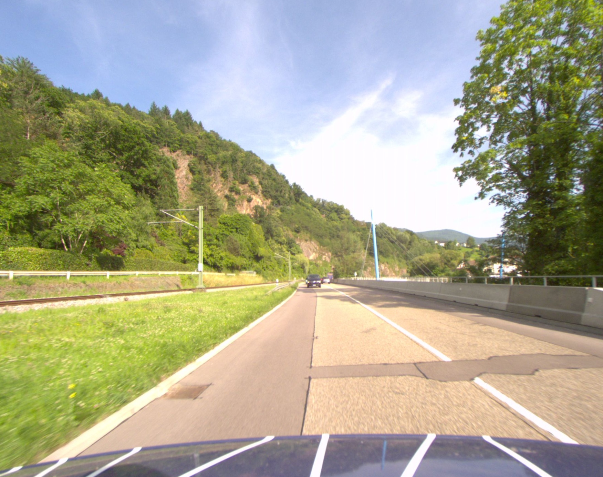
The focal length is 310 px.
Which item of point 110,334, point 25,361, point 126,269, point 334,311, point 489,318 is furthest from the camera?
point 126,269

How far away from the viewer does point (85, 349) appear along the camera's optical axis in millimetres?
6578

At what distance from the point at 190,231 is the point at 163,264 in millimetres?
24433

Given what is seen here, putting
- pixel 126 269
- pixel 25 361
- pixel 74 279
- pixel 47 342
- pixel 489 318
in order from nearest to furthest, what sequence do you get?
pixel 25 361 < pixel 47 342 < pixel 489 318 < pixel 74 279 < pixel 126 269

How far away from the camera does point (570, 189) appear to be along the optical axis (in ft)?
51.5

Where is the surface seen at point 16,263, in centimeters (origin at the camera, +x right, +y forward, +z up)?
(-2139, 2541, -207)

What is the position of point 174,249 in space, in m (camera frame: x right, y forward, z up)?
(-21.54, 55.94, -2.21)

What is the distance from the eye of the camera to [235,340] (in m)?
8.08

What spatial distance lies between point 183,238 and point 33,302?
161 feet

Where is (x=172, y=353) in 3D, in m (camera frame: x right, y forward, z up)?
(-2.57, 6.30, -2.32)

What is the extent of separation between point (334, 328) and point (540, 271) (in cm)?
1381

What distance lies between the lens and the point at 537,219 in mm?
17162

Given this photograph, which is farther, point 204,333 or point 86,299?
point 86,299

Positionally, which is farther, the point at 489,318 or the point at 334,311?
the point at 334,311

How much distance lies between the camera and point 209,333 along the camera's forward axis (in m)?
8.46

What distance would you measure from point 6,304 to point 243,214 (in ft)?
217

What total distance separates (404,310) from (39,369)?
38.9 ft

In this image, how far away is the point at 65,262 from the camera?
27747 millimetres

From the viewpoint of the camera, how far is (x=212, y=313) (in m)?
12.5

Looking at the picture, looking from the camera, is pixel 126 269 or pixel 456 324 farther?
pixel 126 269

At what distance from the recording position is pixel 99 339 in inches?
290

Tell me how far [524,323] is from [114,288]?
29.0 metres

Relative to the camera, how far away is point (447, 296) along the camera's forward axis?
1471 cm
